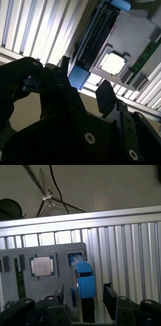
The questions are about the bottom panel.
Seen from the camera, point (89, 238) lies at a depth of twelve inches.
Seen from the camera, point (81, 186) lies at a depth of forty-three inches.
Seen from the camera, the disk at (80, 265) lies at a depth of seven inches.
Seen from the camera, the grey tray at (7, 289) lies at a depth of twelve inches.
